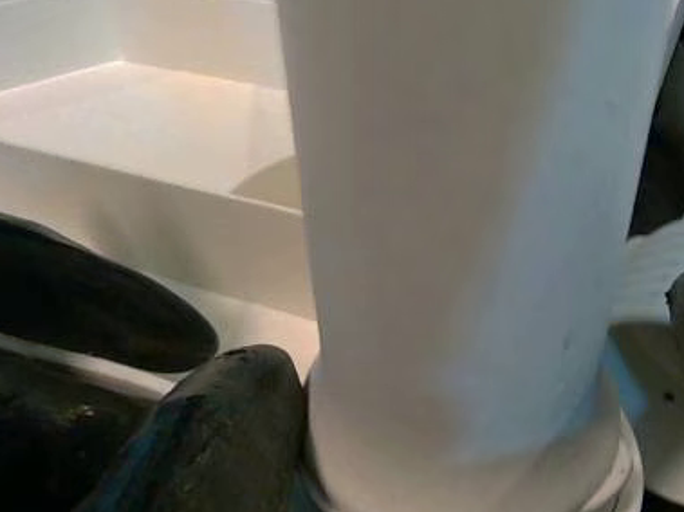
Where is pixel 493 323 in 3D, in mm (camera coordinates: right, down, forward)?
(15, 7, 69)

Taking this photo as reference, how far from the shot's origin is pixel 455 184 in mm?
61

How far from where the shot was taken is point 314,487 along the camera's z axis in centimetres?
8.9

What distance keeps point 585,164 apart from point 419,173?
1.4 centimetres

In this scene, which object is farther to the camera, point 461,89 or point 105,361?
point 105,361

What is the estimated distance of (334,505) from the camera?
8.8cm

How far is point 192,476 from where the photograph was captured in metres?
0.067

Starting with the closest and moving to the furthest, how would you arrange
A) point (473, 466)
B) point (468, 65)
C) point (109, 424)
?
point (468, 65) → point (473, 466) → point (109, 424)

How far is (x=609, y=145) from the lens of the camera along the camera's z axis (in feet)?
0.201

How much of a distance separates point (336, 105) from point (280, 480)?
0.042m

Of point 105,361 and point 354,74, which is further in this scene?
point 105,361

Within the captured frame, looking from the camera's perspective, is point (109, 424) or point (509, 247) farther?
point (109, 424)

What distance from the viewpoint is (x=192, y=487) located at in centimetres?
6.7

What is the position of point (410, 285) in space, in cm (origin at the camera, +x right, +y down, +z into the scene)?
(0.6, 0.3, 6.8)

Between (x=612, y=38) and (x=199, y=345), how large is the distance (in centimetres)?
11.2

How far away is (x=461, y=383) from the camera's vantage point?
2.92 inches

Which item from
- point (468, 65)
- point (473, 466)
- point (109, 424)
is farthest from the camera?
point (109, 424)

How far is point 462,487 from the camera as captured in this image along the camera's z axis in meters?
0.081

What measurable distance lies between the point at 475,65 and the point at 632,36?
1.3 cm

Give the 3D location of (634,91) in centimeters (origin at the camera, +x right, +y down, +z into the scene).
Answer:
(2.5, -1.4, 6.0)

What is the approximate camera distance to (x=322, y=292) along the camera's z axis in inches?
3.07
